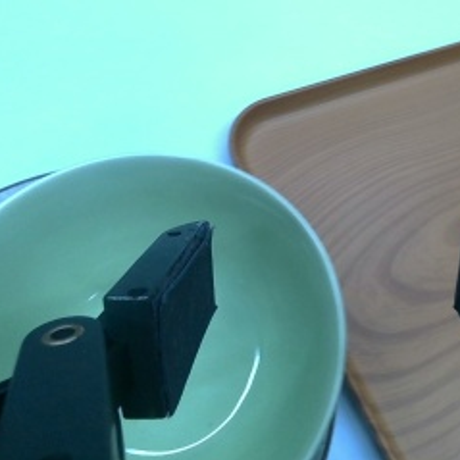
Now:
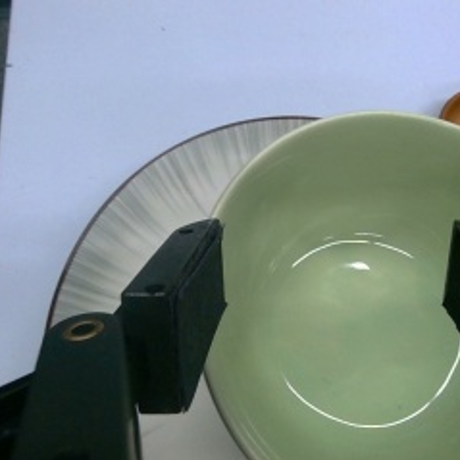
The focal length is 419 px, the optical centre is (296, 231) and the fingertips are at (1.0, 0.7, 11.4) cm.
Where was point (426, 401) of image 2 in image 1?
[228, 414]
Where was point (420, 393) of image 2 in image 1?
[223, 408]
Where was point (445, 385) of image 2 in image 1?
[245, 395]
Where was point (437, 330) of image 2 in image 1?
[237, 341]
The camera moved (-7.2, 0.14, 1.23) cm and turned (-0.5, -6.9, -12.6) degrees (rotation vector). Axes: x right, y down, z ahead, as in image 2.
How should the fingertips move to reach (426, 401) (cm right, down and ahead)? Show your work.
Same point in image 1: (228, 414)
Lens distortion: small
With the camera's turn undone = (228, 414) rotated by (0.5, 6.9, 12.6) degrees = (242, 393)
Disparity in x = 242 - 426 = -184 px
Pixels from centre = 242 - 296 = -54 px
Depth = (focal length · move right - pixels from centre · move ahead) / disparity = (419 · (-7.2) - (-54) · 1.23) / (-184) = (-3016.8 - (-66.42)) / (-184) = -2950.38 / (-184) = 16.0 cm
Right of the camera = (x - centre x) · depth / focal length = (426 - 296) · 16.0 / 419 = 5.0 cm
Down from the camera = (y - centre y) · depth / focal length = (401 - 231) · 16.0 / 419 = 6.5 cm
From the fingertips = (right, down, depth) - fingertips = (5.0, 6.5, 16.0) - (1.0, 0.7, 11.4) = (4.0, 5.8, 4.6) cm
Between the fingers? no
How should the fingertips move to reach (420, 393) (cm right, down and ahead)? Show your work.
Same point in image 1: (223, 408)
Lens distortion: small
With the camera's turn undone = (223, 408) rotated by (0.5, 6.9, 12.6) degrees = (238, 386)
Disparity in x = 238 - 420 = -182 px
Pixels from centre = 238 - 296 = -58 px
Depth = (focal length · move right - pixels from centre · move ahead) / disparity = (419 · (-7.2) - (-58) · 1.23) / (-182) = (-3016.8 - (-71.34)) / (-182) = -2945.46 / (-182) = 16.2 cm
Right of the camera = (x - centre x) · depth / focal length = (420 - 296) · 16.2 / 419 = 4.8 cm
Down from the camera = (y - centre y) · depth / focal length = (393 - 231) · 16.2 / 419 = 6.3 cm
From the fingertips = (right, down, depth) - fingertips = (4.8, 6.3, 16.2) - (1.0, 0.7, 11.4) = (3.8, 5.6, 4.8) cm
Between the fingers? no
